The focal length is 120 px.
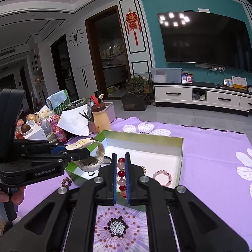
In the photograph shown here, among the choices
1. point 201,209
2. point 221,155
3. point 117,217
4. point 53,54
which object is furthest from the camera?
point 53,54

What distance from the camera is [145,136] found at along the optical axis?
1.189ft

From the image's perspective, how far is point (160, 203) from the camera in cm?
5.6

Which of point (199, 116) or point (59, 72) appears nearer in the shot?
point (199, 116)

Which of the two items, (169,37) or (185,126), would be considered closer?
(185,126)

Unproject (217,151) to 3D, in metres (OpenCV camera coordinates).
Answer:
(0.321, 0.087, 0.321)

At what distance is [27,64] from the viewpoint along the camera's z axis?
9.224 feet

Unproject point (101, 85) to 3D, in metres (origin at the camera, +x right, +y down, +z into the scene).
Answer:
(-0.598, -0.991, 2.732)

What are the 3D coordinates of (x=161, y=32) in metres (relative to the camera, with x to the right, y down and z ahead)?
(0.605, -1.533, 1.458)

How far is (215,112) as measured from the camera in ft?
4.782

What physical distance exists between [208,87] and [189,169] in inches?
63.63

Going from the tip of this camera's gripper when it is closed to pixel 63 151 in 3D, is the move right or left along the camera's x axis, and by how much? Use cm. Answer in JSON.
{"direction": "left", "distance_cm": 8.8}

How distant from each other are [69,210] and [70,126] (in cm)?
50.1

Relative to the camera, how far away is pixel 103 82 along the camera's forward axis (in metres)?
2.780

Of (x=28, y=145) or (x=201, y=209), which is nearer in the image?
(x=201, y=209)

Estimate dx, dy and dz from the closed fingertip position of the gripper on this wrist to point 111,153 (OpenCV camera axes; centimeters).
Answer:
(-4.8, 6.2, 28.4)

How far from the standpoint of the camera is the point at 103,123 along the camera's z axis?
495 millimetres

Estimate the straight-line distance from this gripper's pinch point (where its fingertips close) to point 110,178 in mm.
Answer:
45

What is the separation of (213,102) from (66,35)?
369.5 centimetres

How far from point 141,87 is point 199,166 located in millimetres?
1860

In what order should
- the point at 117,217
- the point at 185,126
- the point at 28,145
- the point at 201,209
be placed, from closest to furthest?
the point at 201,209 → the point at 28,145 → the point at 117,217 → the point at 185,126

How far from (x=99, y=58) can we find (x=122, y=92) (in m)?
1.165

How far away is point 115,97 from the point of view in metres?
2.863

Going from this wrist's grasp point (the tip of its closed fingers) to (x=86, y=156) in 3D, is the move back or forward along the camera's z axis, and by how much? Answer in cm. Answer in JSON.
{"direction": "forward", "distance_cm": 5.8}

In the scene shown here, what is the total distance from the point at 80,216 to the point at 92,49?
2931mm

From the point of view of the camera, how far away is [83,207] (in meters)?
0.053

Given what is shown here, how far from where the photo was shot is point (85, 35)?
2.072 meters
